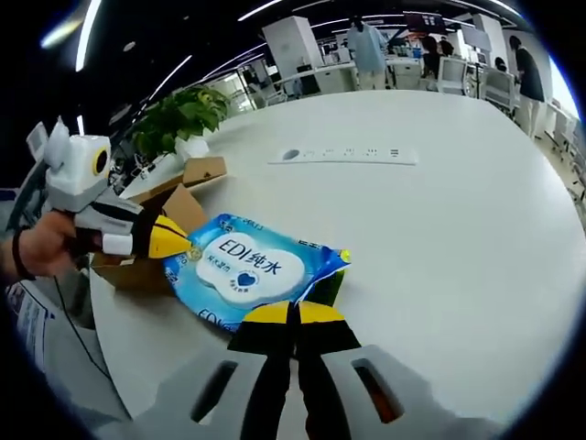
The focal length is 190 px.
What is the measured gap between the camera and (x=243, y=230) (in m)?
0.20

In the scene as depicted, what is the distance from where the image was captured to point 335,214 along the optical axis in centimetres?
24.3

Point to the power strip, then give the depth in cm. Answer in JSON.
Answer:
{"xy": [348, 156], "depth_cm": 32.9}

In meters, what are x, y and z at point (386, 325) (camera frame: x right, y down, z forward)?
(0.080, 0.094, 0.134)

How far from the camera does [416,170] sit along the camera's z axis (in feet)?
0.81

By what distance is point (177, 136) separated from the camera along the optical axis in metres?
0.52

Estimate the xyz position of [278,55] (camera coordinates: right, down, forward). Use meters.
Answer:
(-0.411, -4.395, 3.892)

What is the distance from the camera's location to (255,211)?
11.87 inches

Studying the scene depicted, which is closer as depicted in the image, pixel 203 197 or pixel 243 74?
pixel 203 197

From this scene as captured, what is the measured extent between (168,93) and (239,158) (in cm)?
649.5

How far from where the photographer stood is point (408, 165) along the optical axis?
261 mm

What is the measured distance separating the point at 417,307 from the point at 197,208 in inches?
12.98

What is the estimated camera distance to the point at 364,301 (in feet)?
0.52

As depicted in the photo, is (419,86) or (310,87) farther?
(310,87)

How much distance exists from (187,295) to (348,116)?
53.8 centimetres

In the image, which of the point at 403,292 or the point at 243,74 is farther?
the point at 243,74

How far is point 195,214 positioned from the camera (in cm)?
28.8

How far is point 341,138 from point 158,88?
673.9 cm

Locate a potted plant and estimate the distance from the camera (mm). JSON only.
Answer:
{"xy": [183, 110], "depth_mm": 455}
